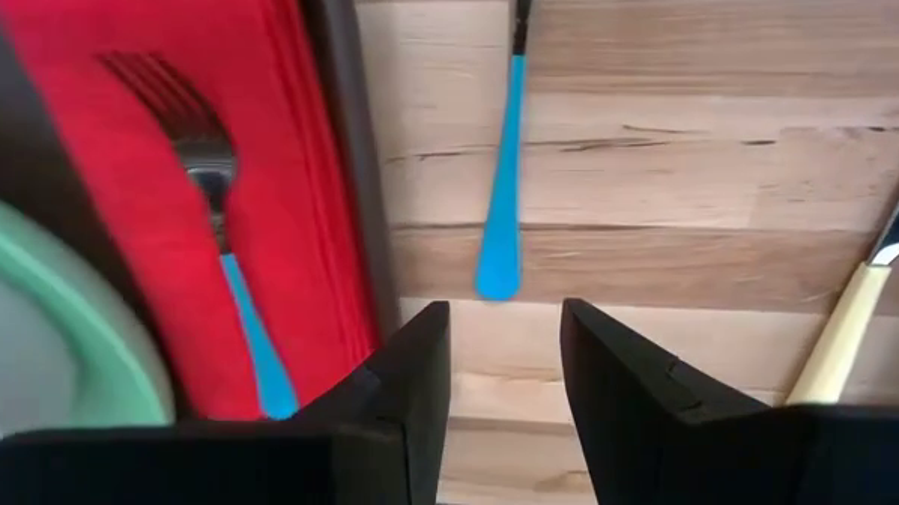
Operator: Rotating the image by a full turn, which half holds the dark fork at (163, 89), right or left?
(1) left (2) right
Robot: 1
Operator: If image x increased to the left instead, would the x of the teal handle at (499, 259) minus the x of the dark fork at (163, 89) be positive or negative?
(1) negative (2) positive
Robot: 1
